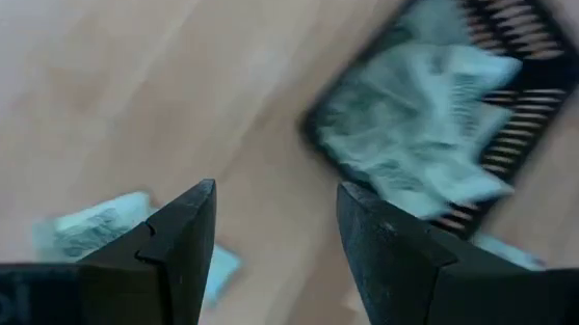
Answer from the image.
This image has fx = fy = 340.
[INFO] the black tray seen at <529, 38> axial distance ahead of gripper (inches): 4
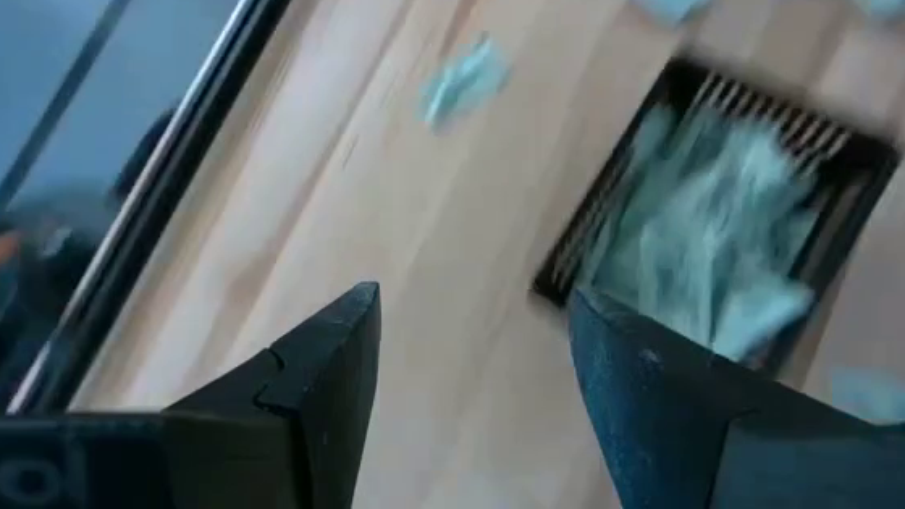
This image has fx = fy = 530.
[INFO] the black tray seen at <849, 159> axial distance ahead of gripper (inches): 6
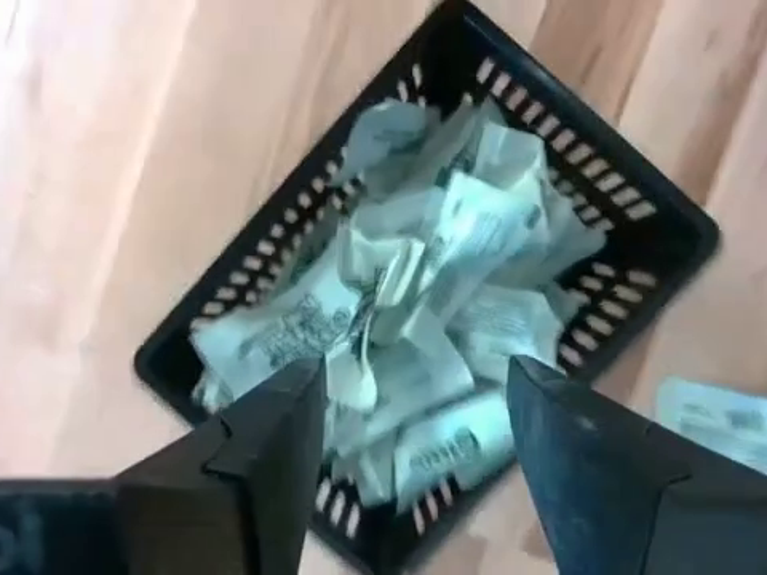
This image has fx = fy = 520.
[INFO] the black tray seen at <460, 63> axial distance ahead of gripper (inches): 3
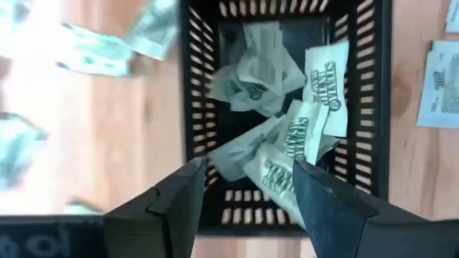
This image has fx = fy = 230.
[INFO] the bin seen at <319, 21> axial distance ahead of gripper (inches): 4
